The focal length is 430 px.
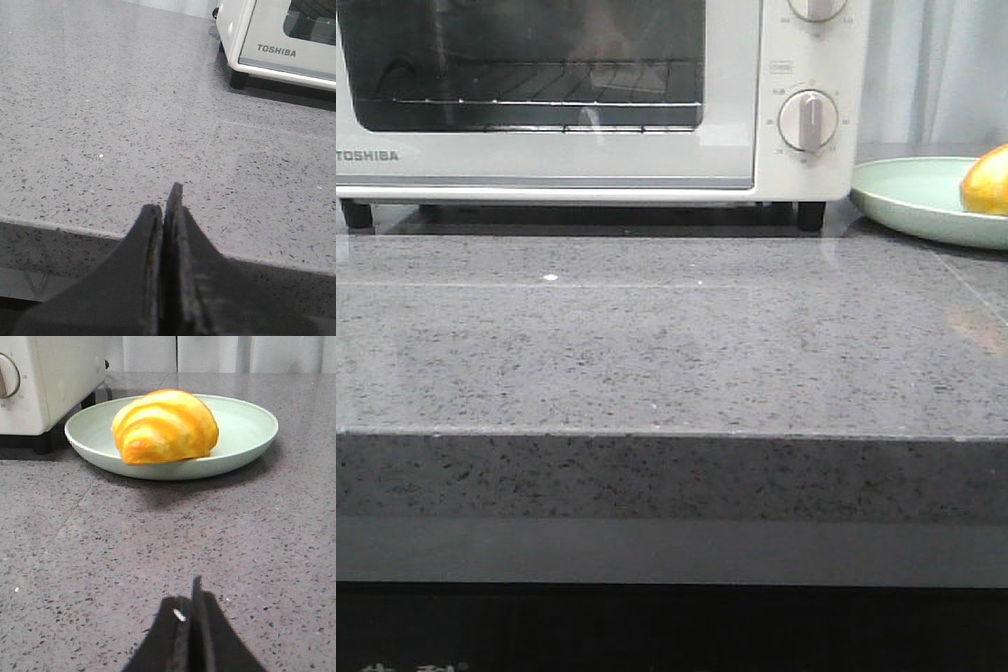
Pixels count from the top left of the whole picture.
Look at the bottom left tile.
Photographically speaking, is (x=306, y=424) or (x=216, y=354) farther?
(x=216, y=354)

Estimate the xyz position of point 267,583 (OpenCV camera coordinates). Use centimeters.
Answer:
(5.5, 4.4, 23.6)

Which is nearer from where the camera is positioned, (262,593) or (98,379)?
(262,593)

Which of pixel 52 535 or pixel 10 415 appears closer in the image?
pixel 52 535

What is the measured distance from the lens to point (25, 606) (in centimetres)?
22.7

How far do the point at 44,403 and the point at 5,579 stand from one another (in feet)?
0.590

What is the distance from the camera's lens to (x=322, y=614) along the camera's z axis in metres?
0.214

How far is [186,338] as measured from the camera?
703 mm

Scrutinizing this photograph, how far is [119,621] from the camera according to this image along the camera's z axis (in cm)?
21.4

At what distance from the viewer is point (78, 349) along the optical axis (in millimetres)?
443

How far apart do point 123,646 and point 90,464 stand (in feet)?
0.721

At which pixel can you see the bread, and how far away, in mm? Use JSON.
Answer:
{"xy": [165, 427], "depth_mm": 298}

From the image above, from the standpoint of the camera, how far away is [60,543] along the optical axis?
279 mm

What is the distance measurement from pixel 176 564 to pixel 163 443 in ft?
0.285

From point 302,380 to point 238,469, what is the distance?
35.4 cm

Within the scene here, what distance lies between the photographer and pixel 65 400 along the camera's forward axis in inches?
16.28

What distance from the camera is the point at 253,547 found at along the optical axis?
0.268 metres

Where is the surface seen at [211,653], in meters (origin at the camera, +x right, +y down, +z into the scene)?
(0.008, 0.029, 0.082)
